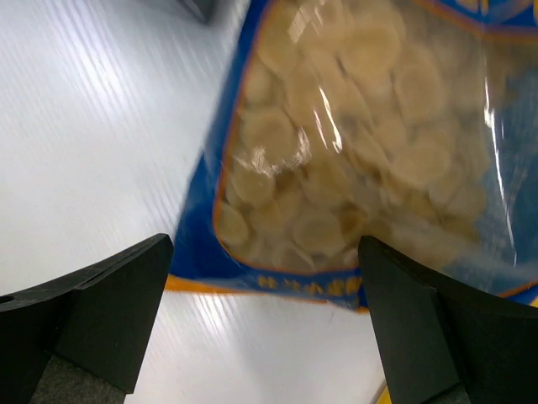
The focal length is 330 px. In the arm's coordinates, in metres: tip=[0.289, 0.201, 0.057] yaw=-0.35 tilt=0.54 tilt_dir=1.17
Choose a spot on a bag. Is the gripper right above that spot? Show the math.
Bag: at (376, 118)
Where the gripper would land: (263, 240)
Gap right in the image ≈ 0.046 m
Gap up in the image ≈ 0.055 m
Image right, in the arm's axes = (cos(yaw), sin(yaw)) = (cos(-0.35), sin(-0.35)) = (0.939, -0.343)
Image up, in the arm's axes = (-sin(yaw), cos(yaw)) = (0.343, 0.939)
Move = gap right · image right + gap up · image up = 0.046 · (0.939, -0.343) + 0.055 · (0.343, 0.939) = (0.062, 0.036) m
New position = tip + move = (0.289, 0.201) + (0.062, 0.036) = (0.351, 0.237) m
Distance to move = √(0.062² + 0.036²) = 0.072 m
Lined up (within 0.02 m)? 0.072 ≥ 0.02, so no
